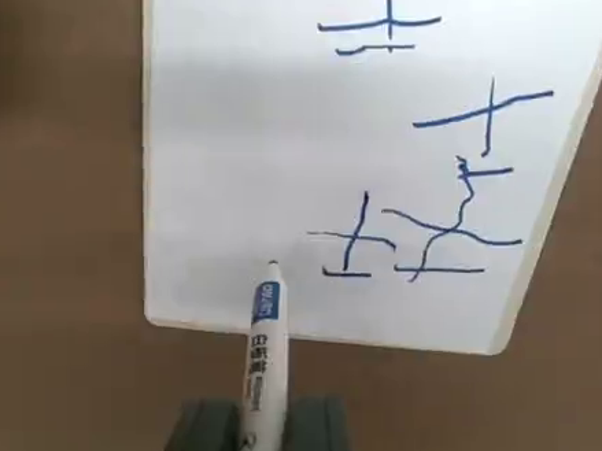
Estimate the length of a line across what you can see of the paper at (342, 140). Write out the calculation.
True size ≈ 22.0 cm
Edges: (146, 140), (578, 140)
Apparent size = 578 - 146 = 432 px
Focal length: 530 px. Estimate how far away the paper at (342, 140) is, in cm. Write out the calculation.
Distance from the camera = focal length * true size / apparent size = 530 * 22.0 / 432 = 27.0 cm
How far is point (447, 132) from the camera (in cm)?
26.7
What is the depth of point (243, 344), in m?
0.325
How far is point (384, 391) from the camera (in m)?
0.344
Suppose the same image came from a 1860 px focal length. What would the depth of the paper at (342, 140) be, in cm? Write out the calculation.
Distance from the camera = focal length * true size / apparent size = 1860 * 22.0 / 432 = 94.7 cm
